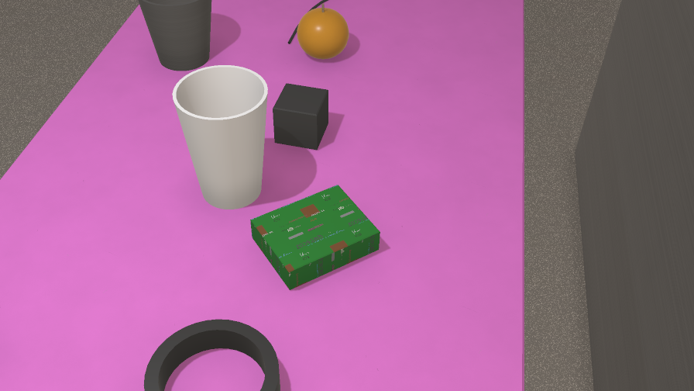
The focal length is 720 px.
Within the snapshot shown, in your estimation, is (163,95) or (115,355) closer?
(115,355)

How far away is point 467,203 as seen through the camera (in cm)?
68.8

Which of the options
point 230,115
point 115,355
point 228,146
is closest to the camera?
point 115,355

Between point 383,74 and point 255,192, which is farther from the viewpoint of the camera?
point 383,74

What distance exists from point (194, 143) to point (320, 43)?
0.265m

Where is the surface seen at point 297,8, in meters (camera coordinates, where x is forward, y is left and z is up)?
(0.950, 0.065, 0.245)

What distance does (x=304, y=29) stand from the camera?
831 mm

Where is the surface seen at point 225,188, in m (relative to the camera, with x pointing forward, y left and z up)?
(0.652, 0.110, 0.006)

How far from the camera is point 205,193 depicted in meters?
0.670

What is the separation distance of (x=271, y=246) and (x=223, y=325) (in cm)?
8.7

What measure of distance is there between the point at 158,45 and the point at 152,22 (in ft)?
0.105

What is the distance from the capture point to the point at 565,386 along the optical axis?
134.1 centimetres

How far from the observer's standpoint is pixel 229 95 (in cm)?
66.2

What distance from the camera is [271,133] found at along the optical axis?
2.487 feet

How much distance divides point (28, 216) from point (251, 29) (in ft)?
1.239

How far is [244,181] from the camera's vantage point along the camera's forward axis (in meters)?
0.652

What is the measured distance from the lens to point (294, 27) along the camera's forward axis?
915 mm
